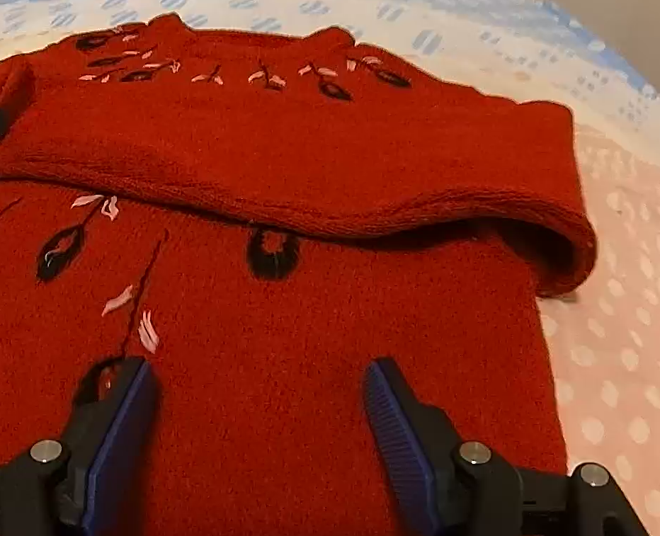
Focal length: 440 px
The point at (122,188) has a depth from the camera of 6.4 inches.
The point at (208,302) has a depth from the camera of 5.3 inches.
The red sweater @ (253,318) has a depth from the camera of 5.3 inches.
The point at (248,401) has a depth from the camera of 4.5 inches.
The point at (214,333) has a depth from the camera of 5.1 inches.
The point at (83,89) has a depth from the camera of 8.4 inches.
